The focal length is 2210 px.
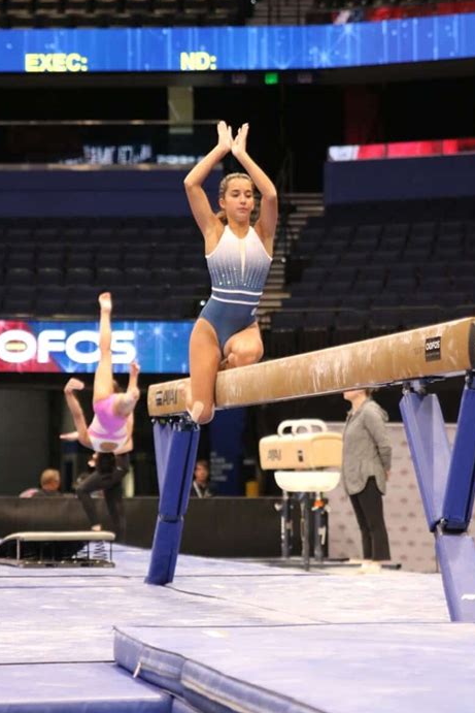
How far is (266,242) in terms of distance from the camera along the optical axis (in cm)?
959

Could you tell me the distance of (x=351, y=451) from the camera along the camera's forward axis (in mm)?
14093

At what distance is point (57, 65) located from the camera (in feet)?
118

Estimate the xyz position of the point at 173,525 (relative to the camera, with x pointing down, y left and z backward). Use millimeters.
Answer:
(750, 284, -9812)

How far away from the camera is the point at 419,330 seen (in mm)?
6216

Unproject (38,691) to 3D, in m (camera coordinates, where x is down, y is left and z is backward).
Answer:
(0.69, 0.41, -4.56)

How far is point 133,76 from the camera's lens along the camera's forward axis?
123 ft

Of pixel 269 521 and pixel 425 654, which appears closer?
pixel 425 654

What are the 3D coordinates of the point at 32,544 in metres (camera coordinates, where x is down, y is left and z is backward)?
(1.08, 1.18, -12.69)

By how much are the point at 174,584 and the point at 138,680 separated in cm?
505

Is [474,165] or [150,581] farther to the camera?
[474,165]

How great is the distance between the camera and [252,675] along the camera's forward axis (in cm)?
402

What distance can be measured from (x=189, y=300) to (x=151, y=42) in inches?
354

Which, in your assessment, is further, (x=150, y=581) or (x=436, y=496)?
(x=150, y=581)

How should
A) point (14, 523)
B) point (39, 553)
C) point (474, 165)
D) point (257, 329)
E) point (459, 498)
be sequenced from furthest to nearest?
point (474, 165) > point (14, 523) > point (39, 553) > point (257, 329) > point (459, 498)

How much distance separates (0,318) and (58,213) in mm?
7805

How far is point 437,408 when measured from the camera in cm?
652

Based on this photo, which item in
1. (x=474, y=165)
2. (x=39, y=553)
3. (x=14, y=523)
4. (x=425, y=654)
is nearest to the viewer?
(x=425, y=654)

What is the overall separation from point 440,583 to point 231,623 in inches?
134

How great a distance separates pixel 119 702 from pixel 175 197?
29.7 meters

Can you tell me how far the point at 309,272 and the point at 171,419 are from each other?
2088 cm

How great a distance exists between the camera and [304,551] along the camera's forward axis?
15.3m

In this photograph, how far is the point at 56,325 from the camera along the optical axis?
27333mm
